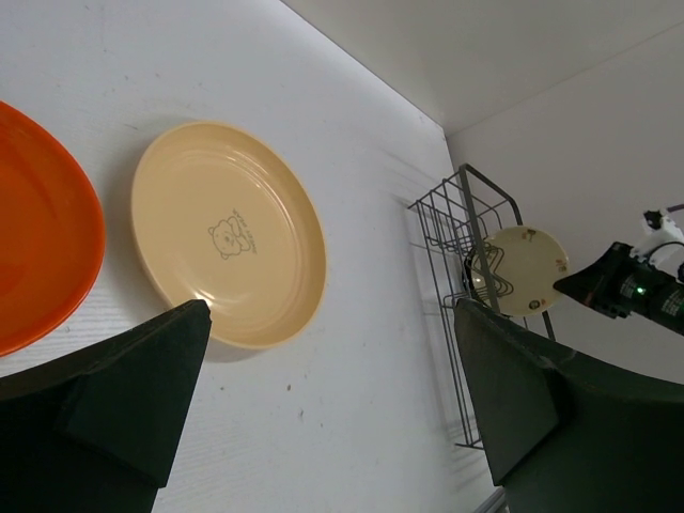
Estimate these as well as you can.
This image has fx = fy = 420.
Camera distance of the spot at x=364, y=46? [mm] 650 millimeters
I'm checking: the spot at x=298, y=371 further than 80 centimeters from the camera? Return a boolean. false
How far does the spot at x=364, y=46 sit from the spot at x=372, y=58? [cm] 3.0 centimeters
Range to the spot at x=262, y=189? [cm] 40.7 centimeters
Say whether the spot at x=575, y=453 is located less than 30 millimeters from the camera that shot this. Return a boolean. false
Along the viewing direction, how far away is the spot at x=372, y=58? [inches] 26.6 inches
